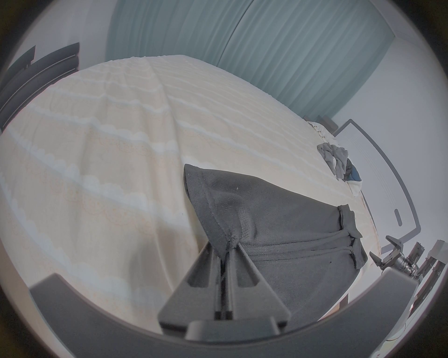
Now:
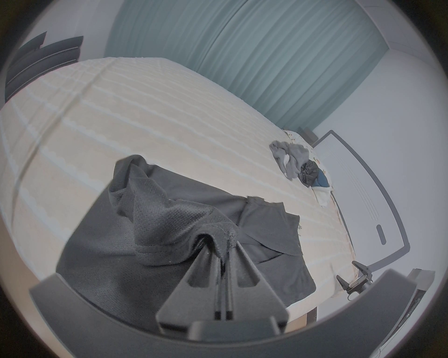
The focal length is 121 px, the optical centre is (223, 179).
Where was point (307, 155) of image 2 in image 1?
[347, 156]
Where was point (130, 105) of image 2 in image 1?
[238, 128]
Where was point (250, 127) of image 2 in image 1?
[300, 131]
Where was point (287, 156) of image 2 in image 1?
[334, 159]
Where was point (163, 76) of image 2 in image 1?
[214, 80]
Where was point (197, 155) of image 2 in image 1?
[309, 180]
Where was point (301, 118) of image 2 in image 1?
[321, 107]
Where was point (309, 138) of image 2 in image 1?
[329, 126]
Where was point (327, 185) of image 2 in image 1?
[359, 179]
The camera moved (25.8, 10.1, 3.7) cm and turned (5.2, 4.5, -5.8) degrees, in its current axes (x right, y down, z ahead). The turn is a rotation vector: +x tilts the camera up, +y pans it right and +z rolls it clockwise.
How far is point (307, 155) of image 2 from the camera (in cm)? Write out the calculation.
Match in image 1: (347, 156)
Lens distortion: too large to triangulate
Depth by eye ≈ 50.2 cm
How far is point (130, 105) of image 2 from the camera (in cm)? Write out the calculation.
Match in image 1: (238, 128)
Lens distortion: too large to triangulate
Depth by eye ≈ 23.0 cm
